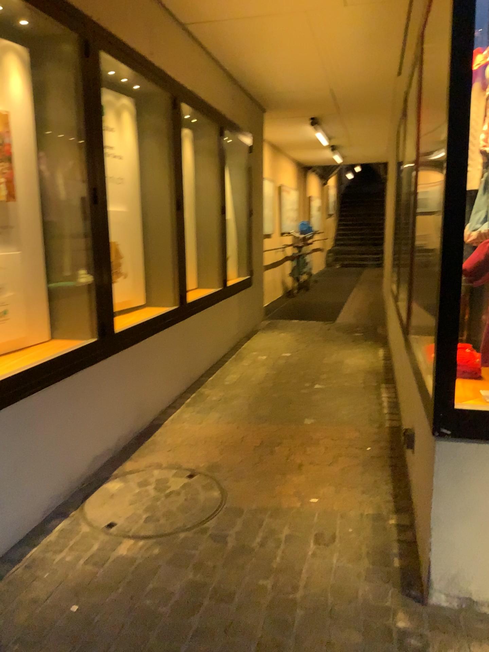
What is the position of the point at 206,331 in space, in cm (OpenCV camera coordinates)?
(-33, 11, 480)

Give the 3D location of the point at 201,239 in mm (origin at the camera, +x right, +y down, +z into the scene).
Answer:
(-371, -698, 4750)

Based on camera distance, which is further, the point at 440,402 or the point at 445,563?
the point at 445,563

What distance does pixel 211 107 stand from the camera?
4.70 metres

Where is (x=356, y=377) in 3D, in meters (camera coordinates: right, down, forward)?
(0.93, 0.48, 4.43)

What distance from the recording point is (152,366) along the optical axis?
3.63 meters

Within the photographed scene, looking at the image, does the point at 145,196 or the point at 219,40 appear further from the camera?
the point at 219,40

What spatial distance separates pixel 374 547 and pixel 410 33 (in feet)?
7.65

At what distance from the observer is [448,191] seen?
1487 mm

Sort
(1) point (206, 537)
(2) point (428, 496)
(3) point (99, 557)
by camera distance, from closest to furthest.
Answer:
(2) point (428, 496), (3) point (99, 557), (1) point (206, 537)

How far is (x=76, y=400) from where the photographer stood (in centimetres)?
263

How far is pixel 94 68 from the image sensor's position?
2.64m

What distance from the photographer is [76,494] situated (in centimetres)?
257

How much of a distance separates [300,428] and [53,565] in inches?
68.4

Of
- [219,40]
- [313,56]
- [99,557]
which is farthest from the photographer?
[313,56]

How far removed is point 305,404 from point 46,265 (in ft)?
6.45

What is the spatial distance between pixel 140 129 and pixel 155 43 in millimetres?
547

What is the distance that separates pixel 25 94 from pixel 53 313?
106cm

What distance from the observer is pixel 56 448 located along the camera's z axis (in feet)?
8.07

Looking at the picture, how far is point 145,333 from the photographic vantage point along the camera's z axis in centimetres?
346

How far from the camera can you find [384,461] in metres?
2.86

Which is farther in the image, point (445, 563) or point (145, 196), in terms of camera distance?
point (145, 196)

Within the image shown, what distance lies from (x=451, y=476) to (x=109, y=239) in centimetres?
275
